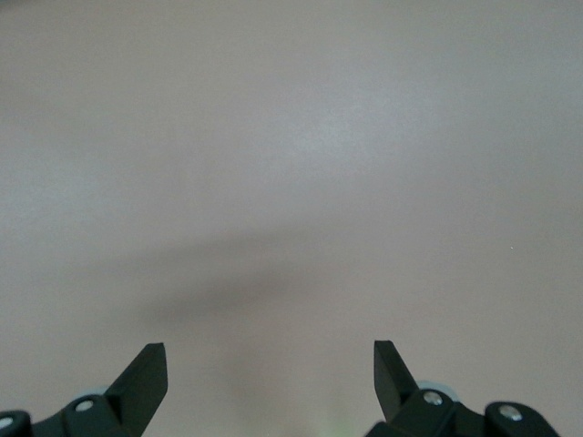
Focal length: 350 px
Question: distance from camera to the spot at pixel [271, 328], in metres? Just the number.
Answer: 0.680

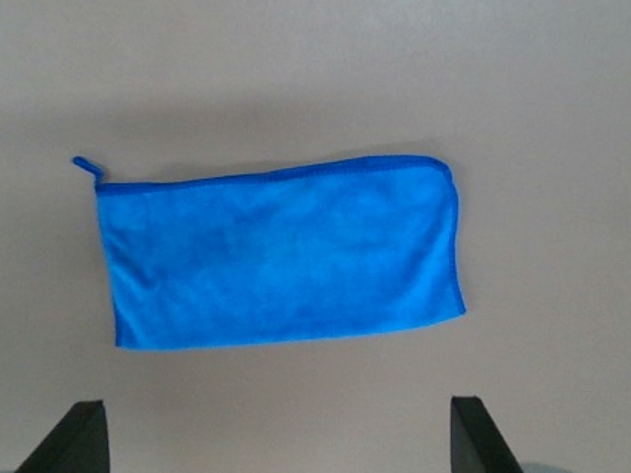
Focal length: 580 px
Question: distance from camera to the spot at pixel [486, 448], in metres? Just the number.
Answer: 0.124

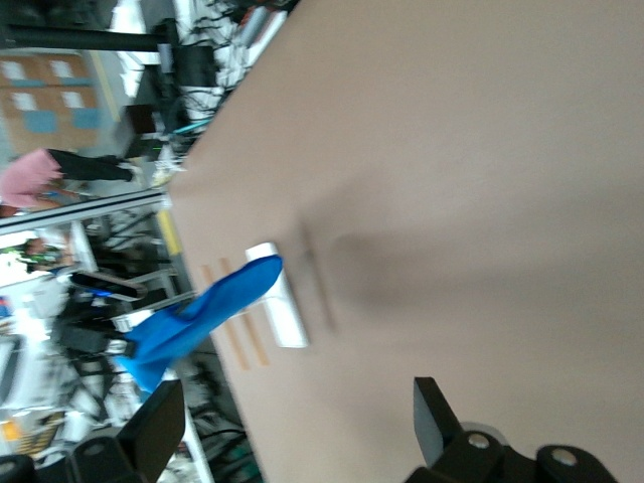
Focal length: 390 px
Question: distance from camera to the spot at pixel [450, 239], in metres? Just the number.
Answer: 0.498

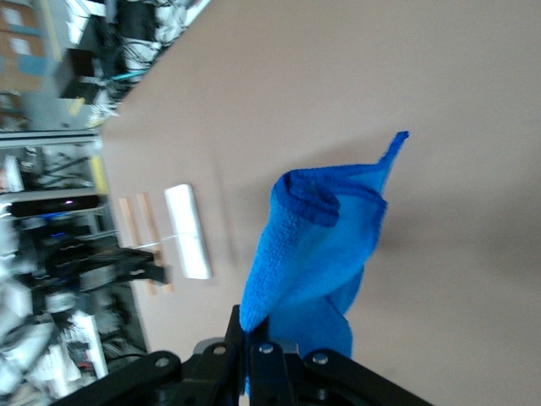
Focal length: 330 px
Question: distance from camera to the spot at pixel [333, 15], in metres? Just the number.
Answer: 0.451

